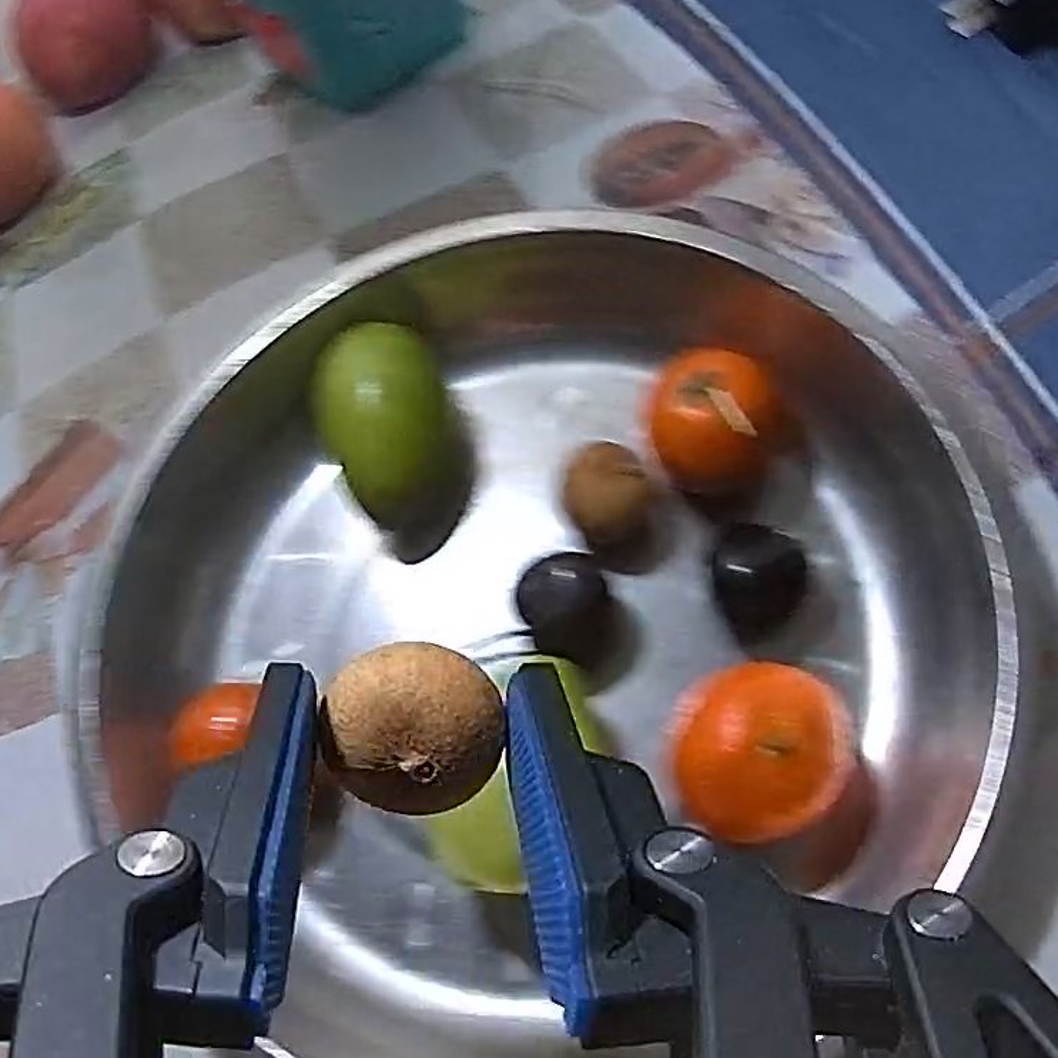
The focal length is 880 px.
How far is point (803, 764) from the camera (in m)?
0.158
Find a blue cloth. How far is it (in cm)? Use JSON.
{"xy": [1050, 203], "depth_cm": 22.7}
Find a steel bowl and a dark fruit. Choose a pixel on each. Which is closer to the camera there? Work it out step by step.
Steel bowl: at (417, 1014), depth ≈ 17.8 cm
Dark fruit: at (559, 595), depth ≈ 20.1 cm
Comparison: 17.8 < 20.1
Answer: steel bowl
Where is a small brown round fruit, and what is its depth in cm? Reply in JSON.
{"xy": [417, 730], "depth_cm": 11.4}
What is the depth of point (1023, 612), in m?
0.153
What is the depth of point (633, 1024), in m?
0.065
